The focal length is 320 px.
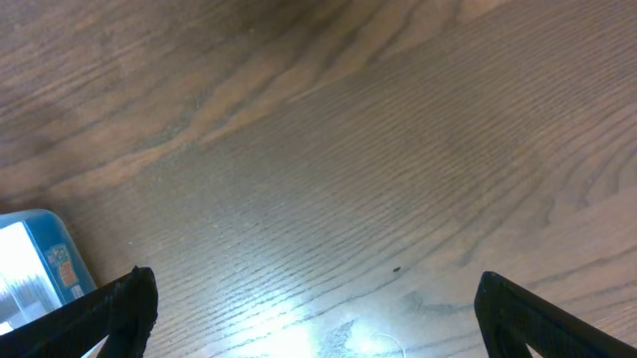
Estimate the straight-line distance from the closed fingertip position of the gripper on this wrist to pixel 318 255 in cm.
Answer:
16.6

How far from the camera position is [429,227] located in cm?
26.0

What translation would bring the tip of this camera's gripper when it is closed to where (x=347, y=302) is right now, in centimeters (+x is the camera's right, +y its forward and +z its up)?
(2.7, 16.8, -6.7)

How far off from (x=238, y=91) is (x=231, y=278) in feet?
0.481

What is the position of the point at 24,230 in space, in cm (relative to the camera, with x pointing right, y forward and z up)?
(-19.7, 21.7, -3.6)

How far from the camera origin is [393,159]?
254 mm

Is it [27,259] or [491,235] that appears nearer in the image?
[27,259]

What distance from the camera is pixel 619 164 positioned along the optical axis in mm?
262

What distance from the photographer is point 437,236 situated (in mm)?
261

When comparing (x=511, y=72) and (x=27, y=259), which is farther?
(x=511, y=72)

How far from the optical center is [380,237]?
259mm

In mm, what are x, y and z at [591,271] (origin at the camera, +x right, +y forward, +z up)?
(232, 269, -79)

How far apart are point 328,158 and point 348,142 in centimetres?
2.0

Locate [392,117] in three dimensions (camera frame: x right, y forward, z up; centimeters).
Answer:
(6.0, 25.1, 4.7)

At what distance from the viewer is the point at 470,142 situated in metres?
0.256

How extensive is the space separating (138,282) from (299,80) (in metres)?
0.193

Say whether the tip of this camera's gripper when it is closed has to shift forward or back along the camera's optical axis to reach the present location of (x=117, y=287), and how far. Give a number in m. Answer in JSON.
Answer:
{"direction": "back", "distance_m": 0.017}

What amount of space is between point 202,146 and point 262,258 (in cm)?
9.9

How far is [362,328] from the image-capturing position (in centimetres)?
26.5

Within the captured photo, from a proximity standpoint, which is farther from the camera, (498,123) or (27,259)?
(498,123)

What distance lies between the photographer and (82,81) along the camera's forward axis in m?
0.239

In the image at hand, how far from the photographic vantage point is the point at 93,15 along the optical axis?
235 millimetres

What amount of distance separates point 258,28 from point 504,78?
19.4cm

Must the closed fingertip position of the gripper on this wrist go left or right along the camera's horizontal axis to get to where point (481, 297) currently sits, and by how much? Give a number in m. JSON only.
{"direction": "right", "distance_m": 0.049}

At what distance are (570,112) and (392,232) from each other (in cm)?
17.2
